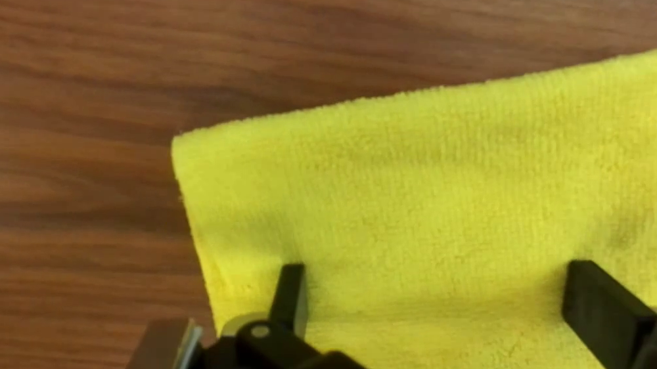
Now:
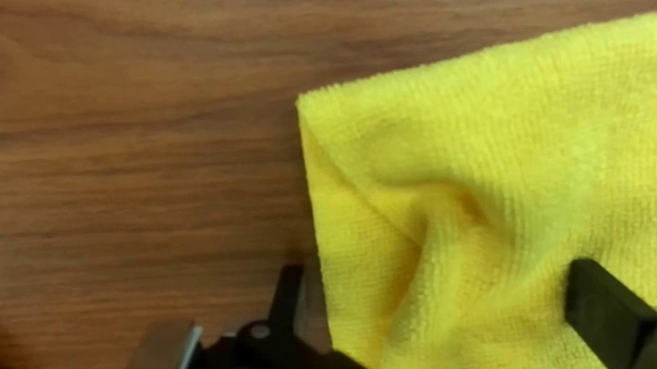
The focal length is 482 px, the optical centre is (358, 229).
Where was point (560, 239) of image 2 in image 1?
out of view
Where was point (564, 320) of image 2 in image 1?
moved
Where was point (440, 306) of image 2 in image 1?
out of view
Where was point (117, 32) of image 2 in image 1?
out of view
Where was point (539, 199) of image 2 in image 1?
hidden
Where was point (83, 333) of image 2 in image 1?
out of view
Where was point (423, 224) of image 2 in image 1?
hidden
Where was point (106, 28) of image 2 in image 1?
out of view
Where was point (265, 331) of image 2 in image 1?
on the gripper
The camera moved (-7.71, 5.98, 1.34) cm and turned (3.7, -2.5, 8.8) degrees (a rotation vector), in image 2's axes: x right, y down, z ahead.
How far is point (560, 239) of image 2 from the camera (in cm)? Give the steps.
Same point in image 1: out of view, so can't triangulate
Depth by eye ≈ 15.1 cm
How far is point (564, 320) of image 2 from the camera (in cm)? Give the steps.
Same point in image 1: it moved, so can't triangulate
Depth by eye ≈ 15.9 cm
